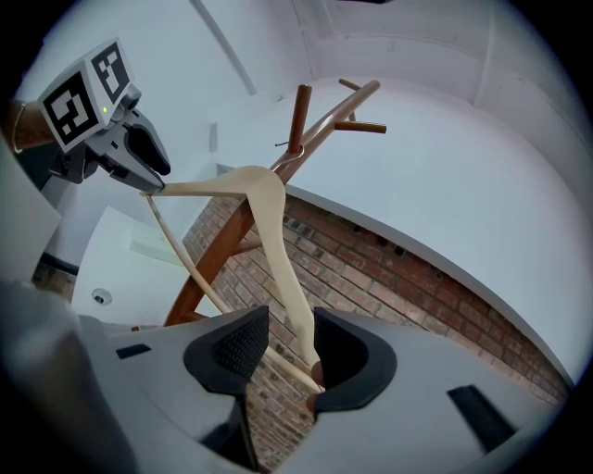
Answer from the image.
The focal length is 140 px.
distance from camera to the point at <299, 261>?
Maybe 57.4 centimetres.
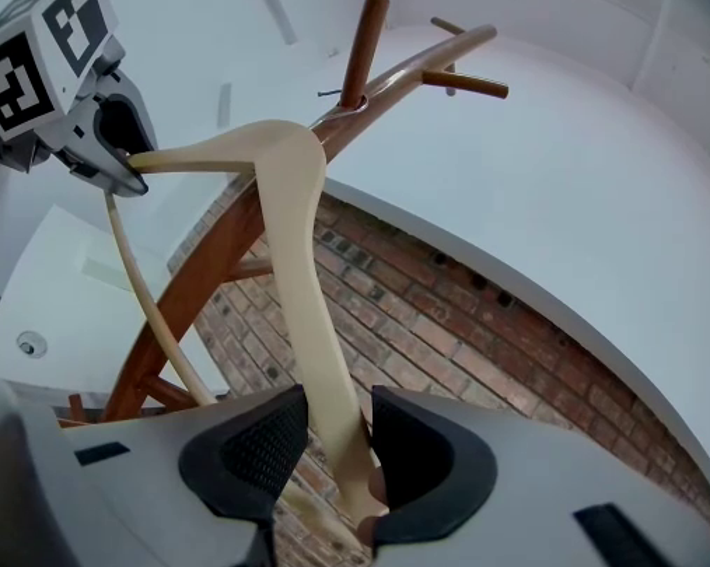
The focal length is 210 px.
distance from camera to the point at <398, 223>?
Maybe 50.6 centimetres.
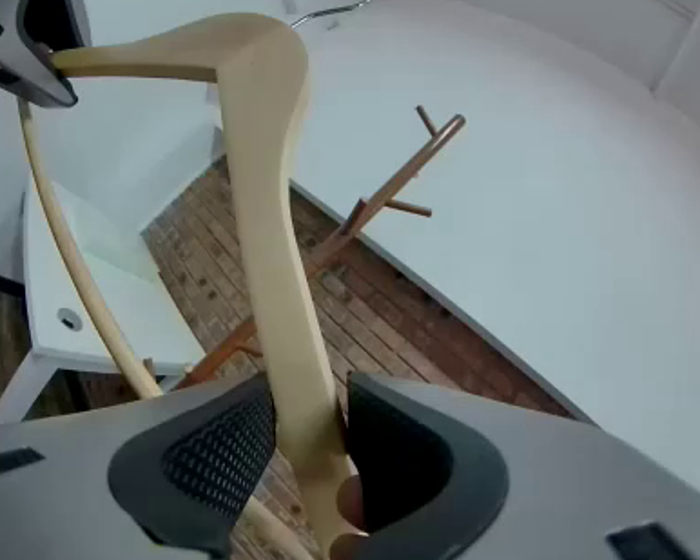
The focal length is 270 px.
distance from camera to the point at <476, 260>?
Maybe 74.0 centimetres.
